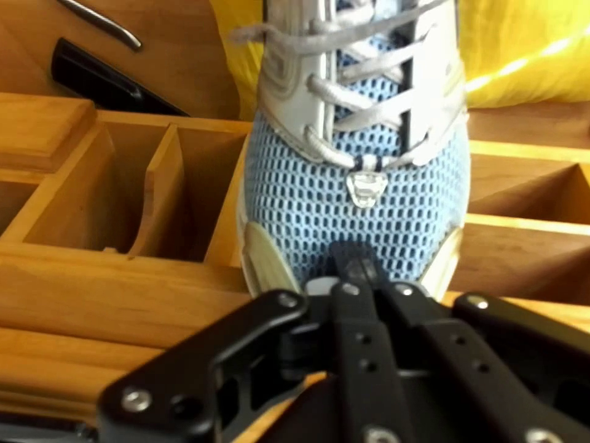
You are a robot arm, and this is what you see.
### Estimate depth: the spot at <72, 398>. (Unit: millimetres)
189

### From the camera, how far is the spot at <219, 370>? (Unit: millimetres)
94

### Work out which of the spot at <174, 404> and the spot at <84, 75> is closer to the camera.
spot at <174, 404>

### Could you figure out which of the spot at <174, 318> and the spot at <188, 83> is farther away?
spot at <188, 83>

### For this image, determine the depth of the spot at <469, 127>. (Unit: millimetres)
547

